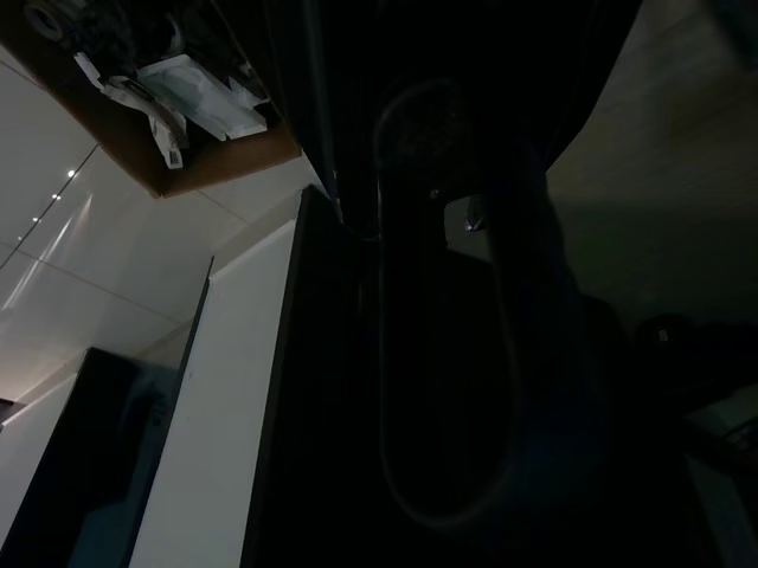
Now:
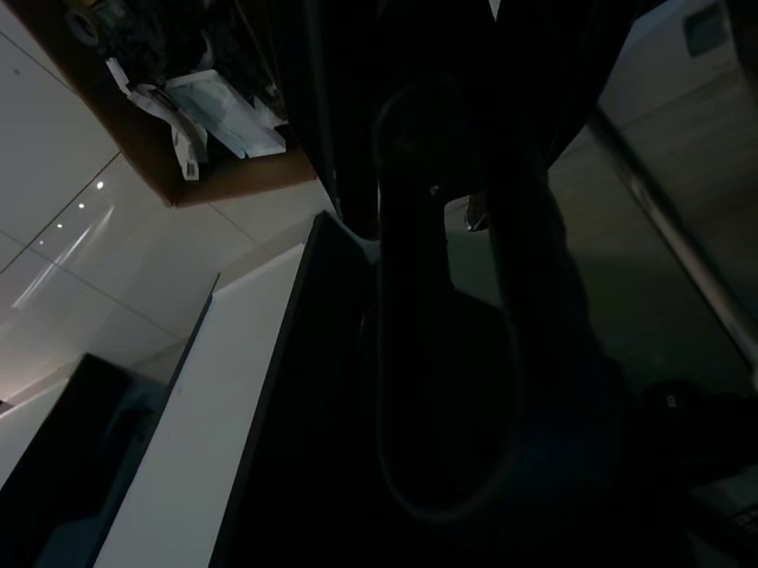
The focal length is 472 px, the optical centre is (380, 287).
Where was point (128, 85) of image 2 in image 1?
[100, 79]
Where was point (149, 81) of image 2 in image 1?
[121, 72]
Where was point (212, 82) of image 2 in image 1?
[185, 67]
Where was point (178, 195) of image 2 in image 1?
[164, 186]
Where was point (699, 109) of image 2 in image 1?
[678, 46]
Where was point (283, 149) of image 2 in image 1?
[264, 128]
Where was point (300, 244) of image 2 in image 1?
[291, 220]
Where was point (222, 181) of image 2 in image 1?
[206, 166]
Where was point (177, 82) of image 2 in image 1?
[148, 70]
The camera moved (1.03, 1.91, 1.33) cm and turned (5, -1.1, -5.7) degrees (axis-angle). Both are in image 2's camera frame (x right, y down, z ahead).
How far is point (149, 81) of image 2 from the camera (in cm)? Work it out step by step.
Match in image 1: (121, 72)
Lens distortion: small
Corrected for the turn = (121, 72) rotated by (-5, 1.1, 5.7) degrees = (161, 99)
Disparity in y = 99 − 81 = 18 px
Pixels from centre = 99 − 287 = -188 px
Depth = (focal length × move down − pixels from centre × move ahead) ÷ disparity = (472 × 1.91 − (-188) × 1.33) ÷ 18 = (901.52 − (-250.04)) ÷ 18 = 1151.56 ÷ 18 = 64.0 cm
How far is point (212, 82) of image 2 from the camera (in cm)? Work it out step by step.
Match in image 1: (185, 67)
Lens distortion: small
Corrected for the turn = (185, 67) rotated by (-5, 1.1, 5.7) degrees = (222, 100)
Disparity in y = 100 − 82 = 18 px
Pixels from centre = 100 − 287 = -187 px
Depth = (focal length × move down − pixels from centre × move ahead) ÷ disparity = (472 × 1.91 − (-187) × 1.33) ÷ 18 = (901.52 − (-248.71)) ÷ 18 = 1150.23 ÷ 18 = 63.9 cm
